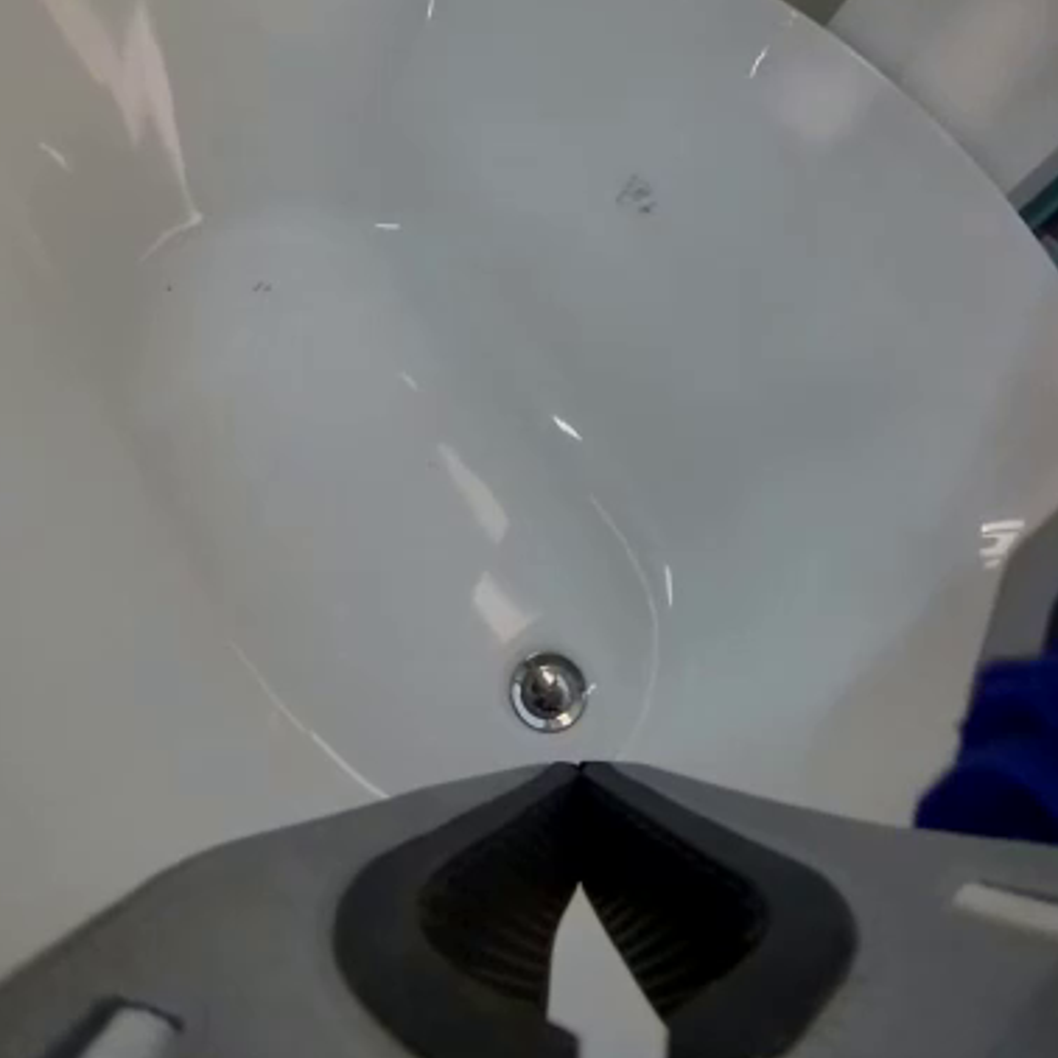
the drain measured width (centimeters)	6
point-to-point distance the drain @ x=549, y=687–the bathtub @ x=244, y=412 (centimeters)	39
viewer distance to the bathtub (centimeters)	33
